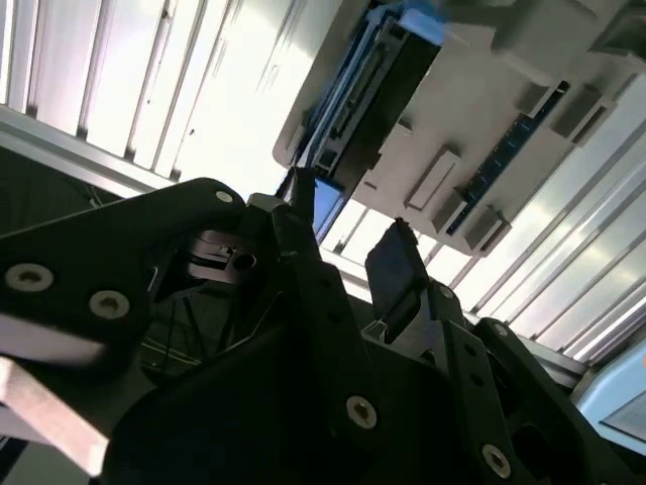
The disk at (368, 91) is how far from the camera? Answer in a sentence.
The disk at (368, 91) is at a depth of 157 millimetres.
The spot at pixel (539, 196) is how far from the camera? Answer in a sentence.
The spot at pixel (539, 196) is at a depth of 346 millimetres.
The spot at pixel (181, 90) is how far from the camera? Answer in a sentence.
The spot at pixel (181, 90) is at a depth of 308 millimetres.
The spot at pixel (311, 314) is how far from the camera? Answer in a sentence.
The spot at pixel (311, 314) is at a depth of 78 millimetres.
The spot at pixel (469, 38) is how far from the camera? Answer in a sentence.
The spot at pixel (469, 38) is at a depth of 272 millimetres.
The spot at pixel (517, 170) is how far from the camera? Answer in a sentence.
The spot at pixel (517, 170) is at a depth of 326 millimetres.
